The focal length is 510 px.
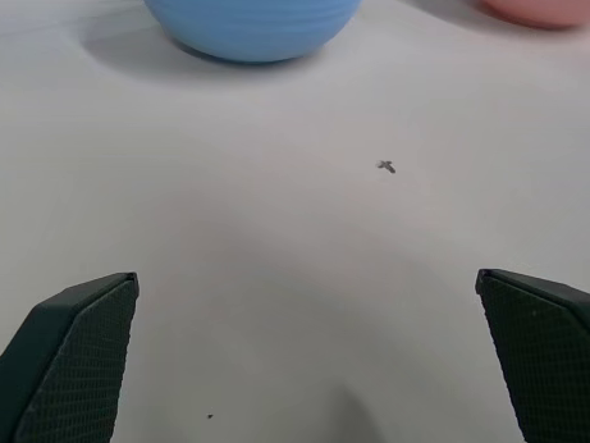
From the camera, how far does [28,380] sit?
59 mm

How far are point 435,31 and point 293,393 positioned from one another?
0.305 metres

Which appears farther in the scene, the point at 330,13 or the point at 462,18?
the point at 462,18

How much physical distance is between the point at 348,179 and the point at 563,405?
0.148 m

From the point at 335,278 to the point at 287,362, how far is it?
0.038 m

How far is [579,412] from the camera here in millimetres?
73

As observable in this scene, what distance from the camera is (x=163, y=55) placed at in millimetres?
290

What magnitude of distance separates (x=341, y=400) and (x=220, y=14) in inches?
7.29

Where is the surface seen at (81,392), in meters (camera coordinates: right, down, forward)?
(-0.031, 0.025, 0.069)

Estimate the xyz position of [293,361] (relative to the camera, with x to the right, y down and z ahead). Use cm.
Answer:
(0.0, 4.0, 14.4)

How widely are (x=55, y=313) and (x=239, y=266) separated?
99 mm

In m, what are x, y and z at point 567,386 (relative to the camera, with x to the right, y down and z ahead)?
(0.040, 0.024, 0.075)

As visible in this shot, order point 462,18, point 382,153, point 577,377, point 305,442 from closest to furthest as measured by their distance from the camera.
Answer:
point 577,377 → point 305,442 → point 382,153 → point 462,18

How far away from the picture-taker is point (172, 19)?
253 mm

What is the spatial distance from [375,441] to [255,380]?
0.116 feet

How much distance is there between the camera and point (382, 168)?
0.226m

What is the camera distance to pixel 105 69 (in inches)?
10.69

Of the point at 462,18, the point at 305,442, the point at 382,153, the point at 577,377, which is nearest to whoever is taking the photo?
the point at 577,377

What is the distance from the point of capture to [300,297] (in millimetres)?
162

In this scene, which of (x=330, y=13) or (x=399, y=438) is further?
(x=330, y=13)

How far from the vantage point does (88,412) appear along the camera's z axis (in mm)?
72

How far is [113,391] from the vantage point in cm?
8.3

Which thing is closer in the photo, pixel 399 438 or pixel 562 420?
pixel 562 420
